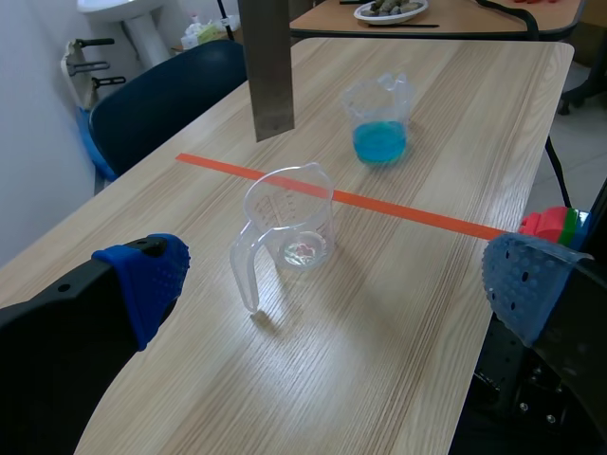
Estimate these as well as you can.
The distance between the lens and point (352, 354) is 338 mm.
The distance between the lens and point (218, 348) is 368 mm.
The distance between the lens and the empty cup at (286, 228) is 344 mm.
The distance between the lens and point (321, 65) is 808 mm.
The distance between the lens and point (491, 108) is 575 mm.
